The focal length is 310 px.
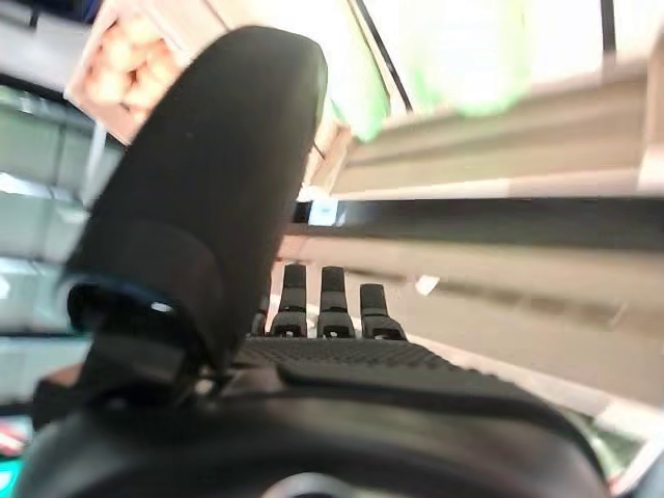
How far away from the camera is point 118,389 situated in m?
0.052

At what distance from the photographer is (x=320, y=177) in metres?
0.536

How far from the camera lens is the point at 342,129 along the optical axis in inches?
22.14

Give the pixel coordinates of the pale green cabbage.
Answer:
[455, 63]
